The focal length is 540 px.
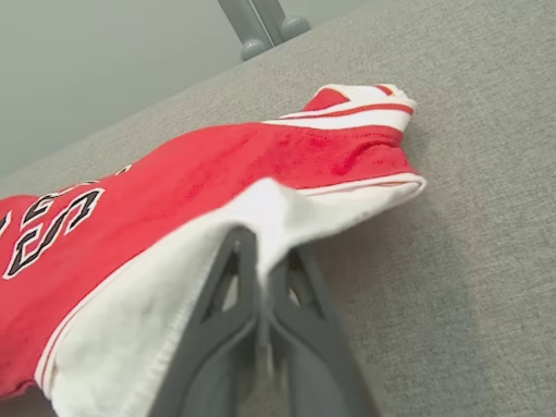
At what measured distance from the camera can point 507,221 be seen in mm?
216

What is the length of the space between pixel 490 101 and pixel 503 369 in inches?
5.28

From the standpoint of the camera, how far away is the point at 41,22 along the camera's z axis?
0.64 meters

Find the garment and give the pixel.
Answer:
(113, 264)

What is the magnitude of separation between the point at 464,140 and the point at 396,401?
124mm

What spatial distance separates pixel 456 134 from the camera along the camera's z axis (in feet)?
0.84

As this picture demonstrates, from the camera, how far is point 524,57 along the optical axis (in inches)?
10.77

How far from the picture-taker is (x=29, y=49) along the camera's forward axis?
25.86 inches

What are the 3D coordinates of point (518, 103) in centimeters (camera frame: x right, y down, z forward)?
(11.1, -4.8, 25.3)

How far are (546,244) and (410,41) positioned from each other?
168 mm

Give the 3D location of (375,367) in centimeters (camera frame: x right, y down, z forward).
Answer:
(3.6, 5.8, 19.9)

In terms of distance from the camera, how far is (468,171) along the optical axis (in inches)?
9.41

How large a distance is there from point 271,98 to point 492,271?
0.626 feet

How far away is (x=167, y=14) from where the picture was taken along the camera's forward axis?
2.145 feet

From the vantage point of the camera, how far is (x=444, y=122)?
26.4 centimetres
